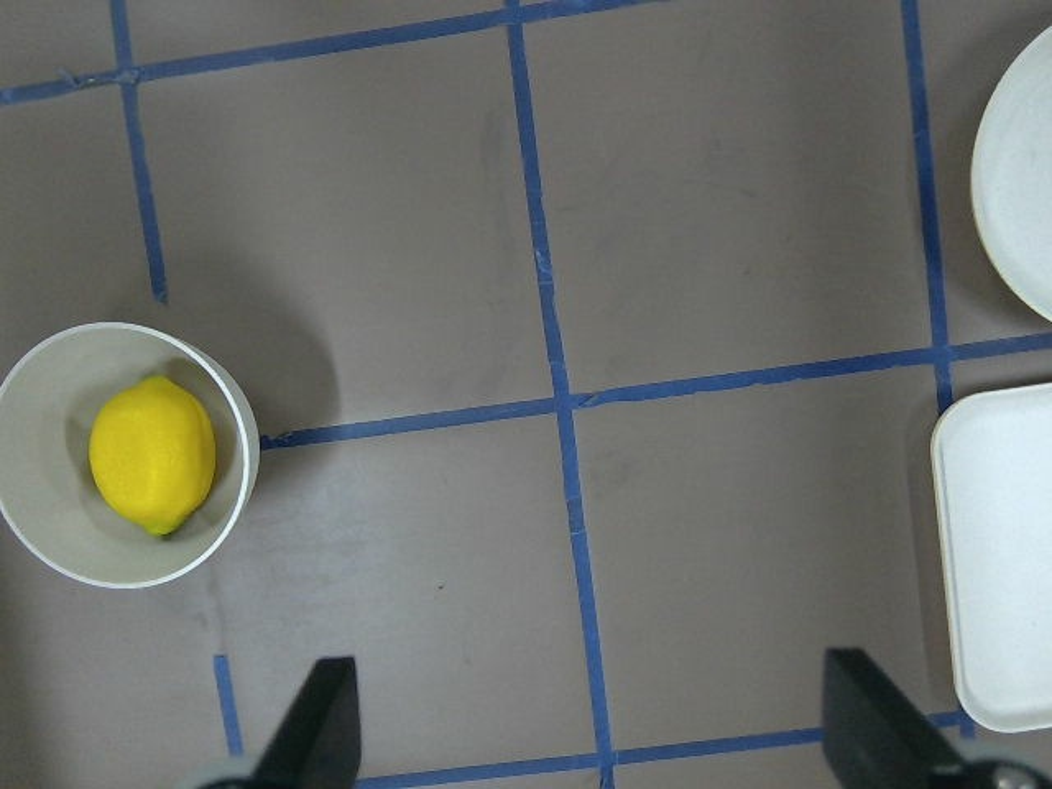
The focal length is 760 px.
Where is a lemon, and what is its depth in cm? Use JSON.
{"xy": [152, 447], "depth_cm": 43.5}
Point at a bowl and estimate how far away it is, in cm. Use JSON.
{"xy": [53, 393], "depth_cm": 45.1}
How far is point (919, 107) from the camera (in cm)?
46.2
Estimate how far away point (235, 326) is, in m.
0.486
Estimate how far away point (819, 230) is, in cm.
47.0
